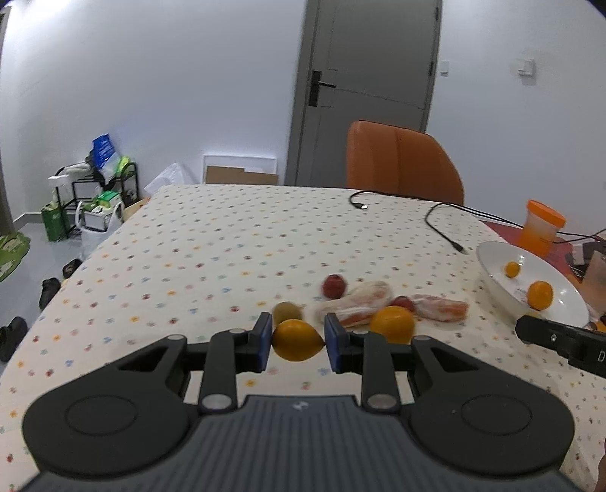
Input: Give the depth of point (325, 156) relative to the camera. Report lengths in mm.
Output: 1666
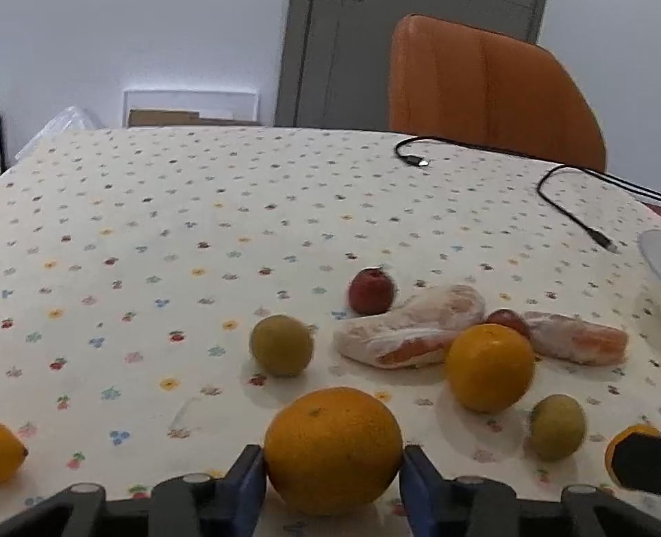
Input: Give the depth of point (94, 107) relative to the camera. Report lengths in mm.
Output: 1546
